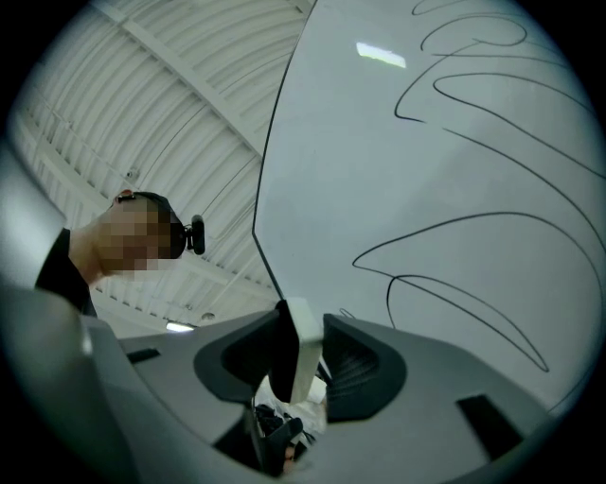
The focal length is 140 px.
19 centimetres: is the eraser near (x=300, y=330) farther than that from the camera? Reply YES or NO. NO
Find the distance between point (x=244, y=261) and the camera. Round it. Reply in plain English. Measured from the camera, point (x=244, y=261) is 205 centimetres away.
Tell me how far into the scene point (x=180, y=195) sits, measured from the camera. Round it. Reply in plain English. Point (x=180, y=195) has a depth from the camera of 122 centimetres.
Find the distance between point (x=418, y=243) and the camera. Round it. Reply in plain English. The picture puts point (x=418, y=243) at a depth of 9 centimetres.
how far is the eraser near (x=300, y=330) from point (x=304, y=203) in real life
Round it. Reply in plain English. The vector from point (x=304, y=203) to the eraser near (x=300, y=330) has a length of 18 centimetres.
